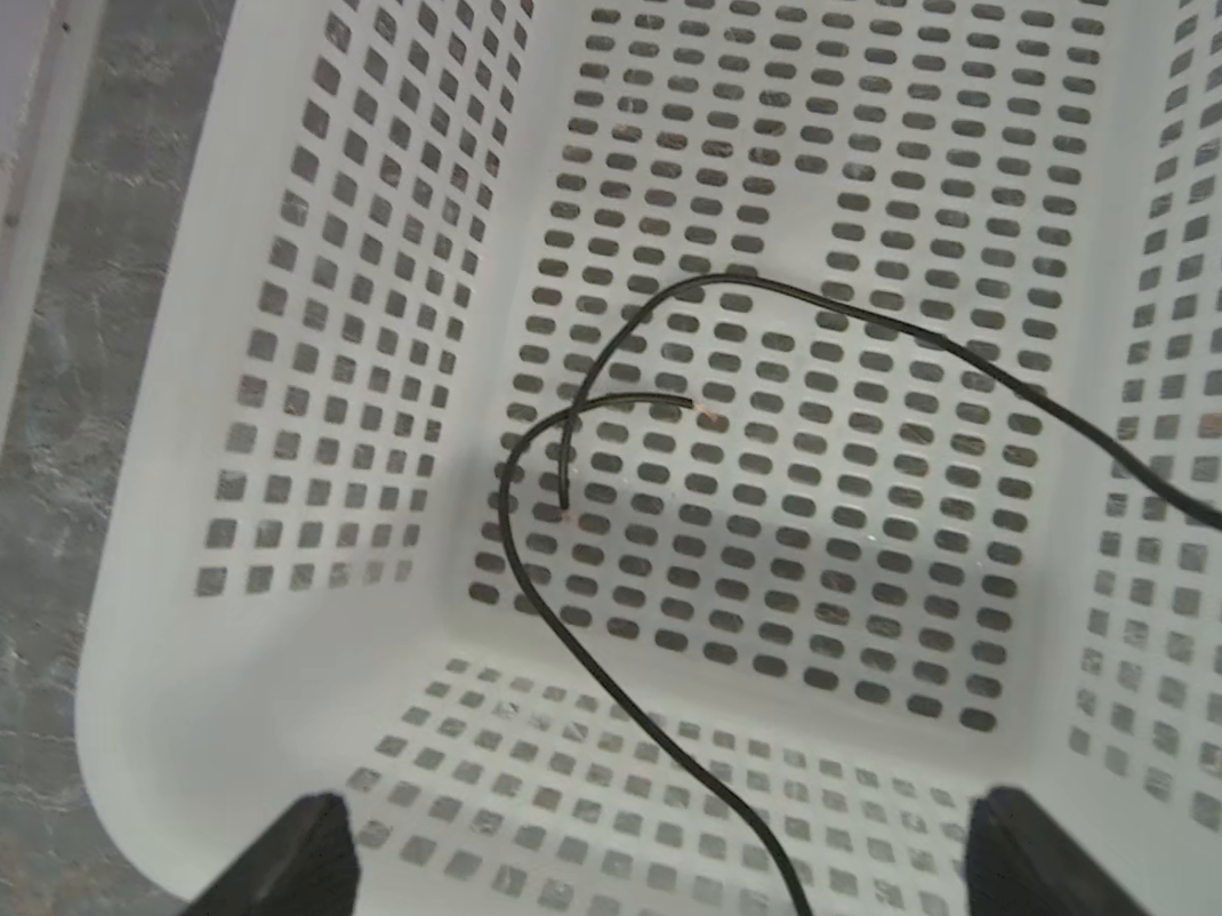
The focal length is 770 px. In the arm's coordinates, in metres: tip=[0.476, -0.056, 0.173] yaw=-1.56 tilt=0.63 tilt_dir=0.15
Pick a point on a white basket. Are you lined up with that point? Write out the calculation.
White basket: at (1103, 46)
Going straight down, the gripper lands at: (681, 661)
Offset right in the picture ≈ 0.137 m
Offset up in the picture ≈ 0.181 m
Picture right, in the arm's axes = (cos(yaw), sin(yaw)) = (cos(-1.56), sin(-1.56)) = (0.011, -1.000)
Picture up, in the arm's axes = (-sin(yaw), cos(yaw)) = (1.000, 0.011)
Move = offset right · picture right + offset up · picture up = 0.137 · (0.011, -1.000) + 0.181 · (1.000, 0.011) = (0.183, -0.135) m
Goal = tip + move = (0.476, -0.056) + (0.183, -0.135) = (0.659, -0.191) m
Length of the move = √(0.183² + (-0.135)²) = 0.227 m
Lined up (within 0.02 m)? 0.227 ≥ 0.02, so no
